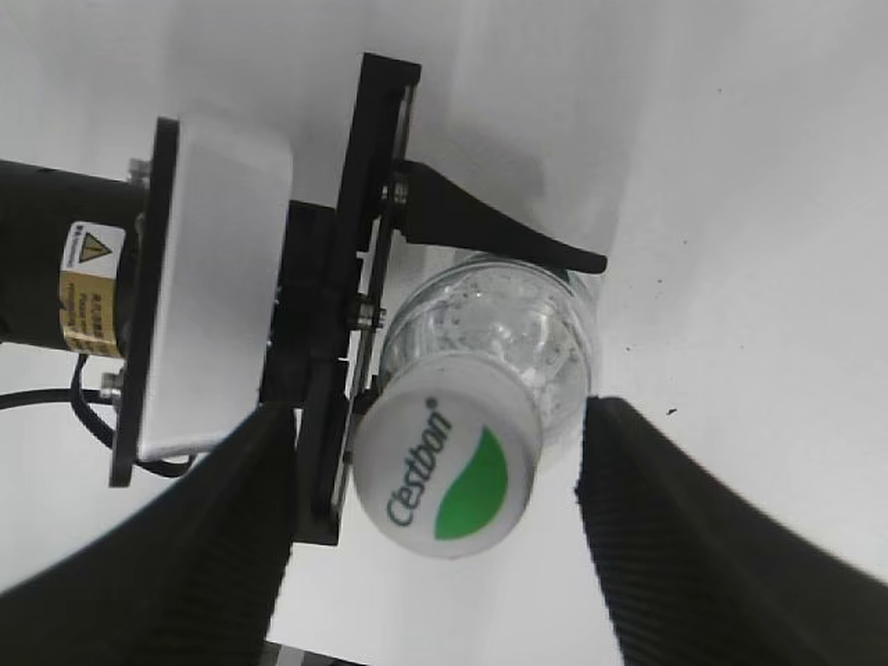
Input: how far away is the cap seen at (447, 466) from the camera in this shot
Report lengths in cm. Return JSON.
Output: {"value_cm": 11.0}
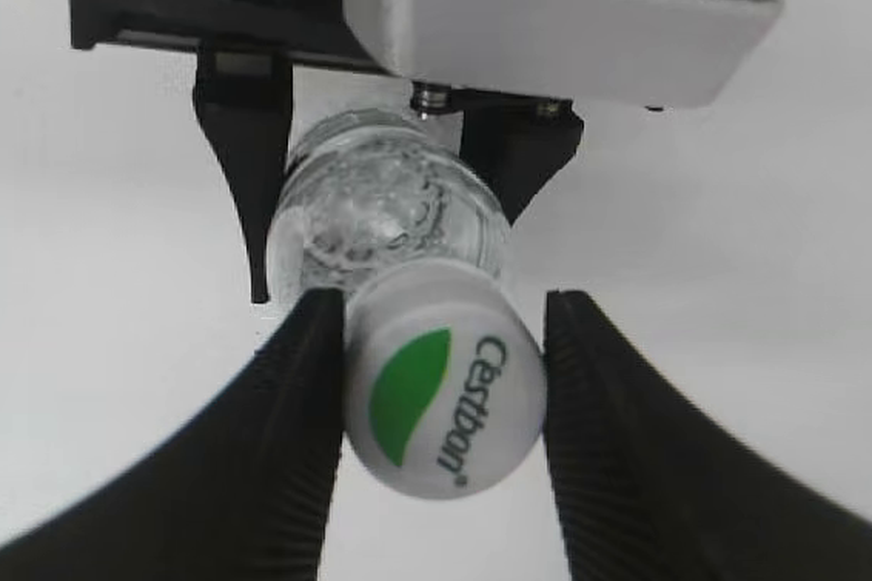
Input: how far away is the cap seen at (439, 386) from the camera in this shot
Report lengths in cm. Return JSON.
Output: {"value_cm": 10.4}
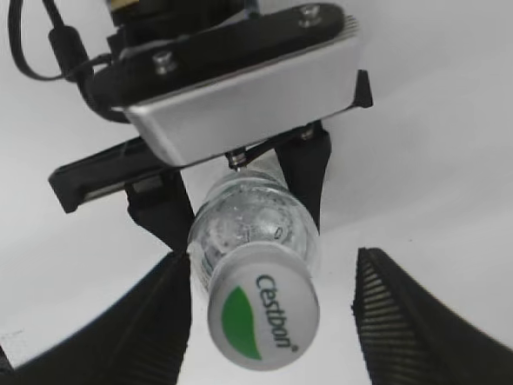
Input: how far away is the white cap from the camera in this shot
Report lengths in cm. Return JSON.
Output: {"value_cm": 11.2}
